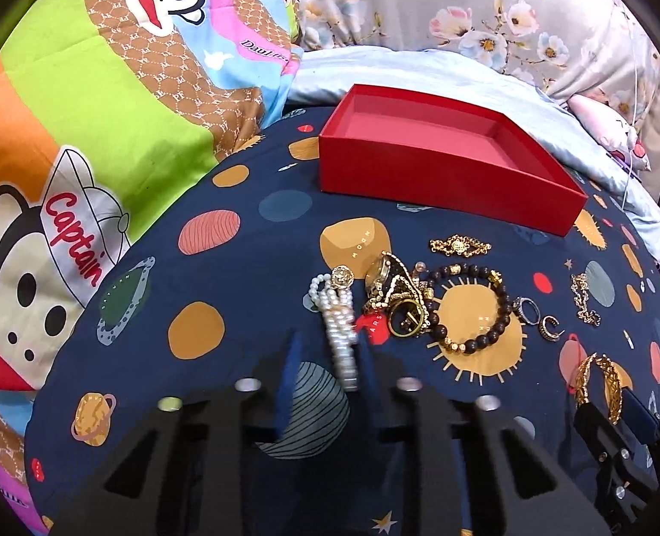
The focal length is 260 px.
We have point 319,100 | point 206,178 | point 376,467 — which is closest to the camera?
point 376,467

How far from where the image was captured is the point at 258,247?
0.167 meters

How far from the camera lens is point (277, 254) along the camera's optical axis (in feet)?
0.537

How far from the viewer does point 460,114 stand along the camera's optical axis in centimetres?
31.6

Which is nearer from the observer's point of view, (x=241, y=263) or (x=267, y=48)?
(x=241, y=263)

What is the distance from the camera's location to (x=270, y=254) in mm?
164

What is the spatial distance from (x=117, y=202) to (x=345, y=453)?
0.227m

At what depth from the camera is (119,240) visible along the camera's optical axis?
0.173 metres

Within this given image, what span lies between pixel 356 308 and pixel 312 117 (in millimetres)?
307

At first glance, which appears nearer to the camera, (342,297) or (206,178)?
(342,297)

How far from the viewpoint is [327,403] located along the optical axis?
0.106 m

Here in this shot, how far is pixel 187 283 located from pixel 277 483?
12.4 centimetres

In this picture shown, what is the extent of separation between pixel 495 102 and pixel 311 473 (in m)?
0.676

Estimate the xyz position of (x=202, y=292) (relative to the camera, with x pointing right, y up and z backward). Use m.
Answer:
(-0.076, -0.014, -0.143)

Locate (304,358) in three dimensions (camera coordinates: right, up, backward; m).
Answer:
(-0.012, -0.043, -0.121)

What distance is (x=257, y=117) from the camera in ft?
1.020

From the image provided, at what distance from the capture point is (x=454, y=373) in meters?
0.115

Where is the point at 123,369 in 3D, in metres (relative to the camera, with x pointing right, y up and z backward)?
(-0.117, -0.058, -0.107)

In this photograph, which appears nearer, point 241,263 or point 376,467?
point 376,467

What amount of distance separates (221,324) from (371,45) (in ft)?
3.981

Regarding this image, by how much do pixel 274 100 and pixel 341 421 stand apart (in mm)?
411

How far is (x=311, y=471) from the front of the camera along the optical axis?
0.280 ft

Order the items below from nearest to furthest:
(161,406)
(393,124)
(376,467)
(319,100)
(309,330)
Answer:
1. (161,406)
2. (376,467)
3. (309,330)
4. (393,124)
5. (319,100)
